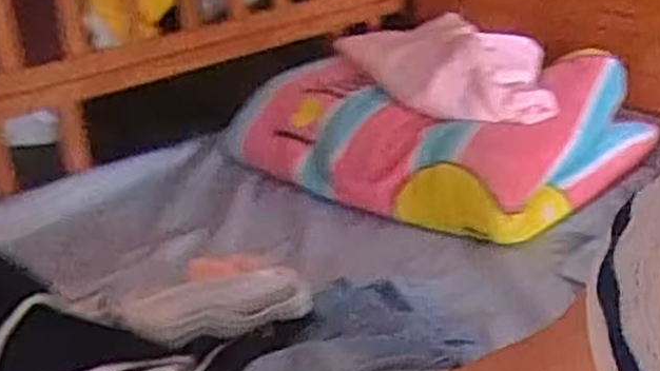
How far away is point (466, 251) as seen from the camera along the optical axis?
1044 millimetres

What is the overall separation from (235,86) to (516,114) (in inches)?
19.65

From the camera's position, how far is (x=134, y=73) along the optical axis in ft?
3.76

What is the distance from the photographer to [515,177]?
1177 mm

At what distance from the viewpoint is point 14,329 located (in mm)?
743

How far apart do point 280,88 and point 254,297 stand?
1.592 feet

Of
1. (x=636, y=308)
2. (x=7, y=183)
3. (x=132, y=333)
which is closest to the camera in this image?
(x=636, y=308)

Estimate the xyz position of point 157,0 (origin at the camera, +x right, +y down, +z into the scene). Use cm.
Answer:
(-23.7, -25.9, 119.1)

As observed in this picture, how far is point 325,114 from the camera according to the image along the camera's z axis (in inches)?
47.16

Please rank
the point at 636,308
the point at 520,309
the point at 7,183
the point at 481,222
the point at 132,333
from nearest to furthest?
the point at 636,308
the point at 132,333
the point at 520,309
the point at 481,222
the point at 7,183

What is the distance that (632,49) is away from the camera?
1202mm

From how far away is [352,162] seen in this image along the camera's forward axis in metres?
1.15

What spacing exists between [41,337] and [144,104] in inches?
30.38

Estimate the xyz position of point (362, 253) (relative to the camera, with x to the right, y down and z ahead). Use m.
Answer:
(0.041, 0.086, 1.041)

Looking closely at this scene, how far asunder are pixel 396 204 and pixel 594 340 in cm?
79.1

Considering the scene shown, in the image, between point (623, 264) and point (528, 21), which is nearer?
point (623, 264)

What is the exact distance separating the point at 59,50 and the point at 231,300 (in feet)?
1.91

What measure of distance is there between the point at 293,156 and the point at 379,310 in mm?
385

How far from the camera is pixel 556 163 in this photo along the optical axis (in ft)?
3.74

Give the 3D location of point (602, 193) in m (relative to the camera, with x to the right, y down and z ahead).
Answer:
(0.381, 0.011, 1.113)

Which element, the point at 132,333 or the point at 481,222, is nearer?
the point at 132,333

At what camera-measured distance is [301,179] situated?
116.7 centimetres

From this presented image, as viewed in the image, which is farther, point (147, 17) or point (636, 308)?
point (147, 17)
